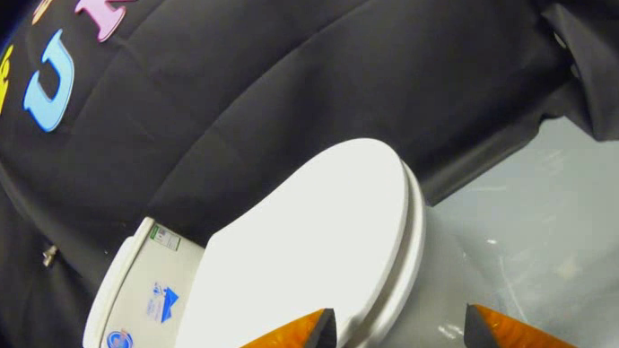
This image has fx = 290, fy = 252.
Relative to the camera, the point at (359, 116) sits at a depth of 69 cm.
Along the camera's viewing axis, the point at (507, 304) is 43 cm out.
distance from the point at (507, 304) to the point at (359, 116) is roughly 59 cm
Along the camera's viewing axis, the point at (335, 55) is 61 cm out.
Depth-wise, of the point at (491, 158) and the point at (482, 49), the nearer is the point at (482, 49).
